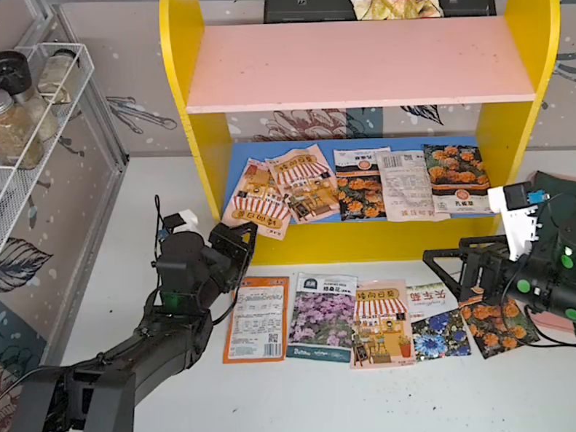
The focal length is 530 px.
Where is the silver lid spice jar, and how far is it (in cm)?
(6, 130), 72.5 cm
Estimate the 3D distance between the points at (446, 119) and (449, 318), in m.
0.483
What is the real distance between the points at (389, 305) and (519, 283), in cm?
38.7
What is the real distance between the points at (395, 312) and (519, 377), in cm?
23.7
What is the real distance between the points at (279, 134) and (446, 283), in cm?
71.3
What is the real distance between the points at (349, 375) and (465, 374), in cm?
19.9
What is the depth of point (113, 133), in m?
1.229
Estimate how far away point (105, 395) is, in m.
0.461
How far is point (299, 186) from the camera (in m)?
0.964
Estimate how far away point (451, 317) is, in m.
0.962
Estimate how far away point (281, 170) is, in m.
0.997
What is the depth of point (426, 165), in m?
1.012
